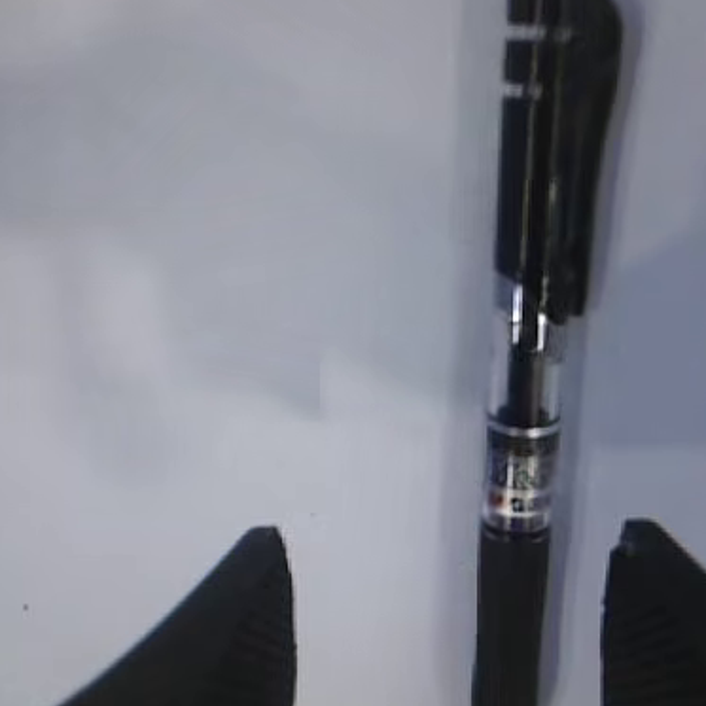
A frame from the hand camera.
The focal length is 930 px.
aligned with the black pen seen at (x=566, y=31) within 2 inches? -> no
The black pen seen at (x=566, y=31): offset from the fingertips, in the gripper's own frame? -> 0.7 inches right, 2.4 inches up, 1.2 inches forward
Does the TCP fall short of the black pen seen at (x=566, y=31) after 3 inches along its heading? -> no
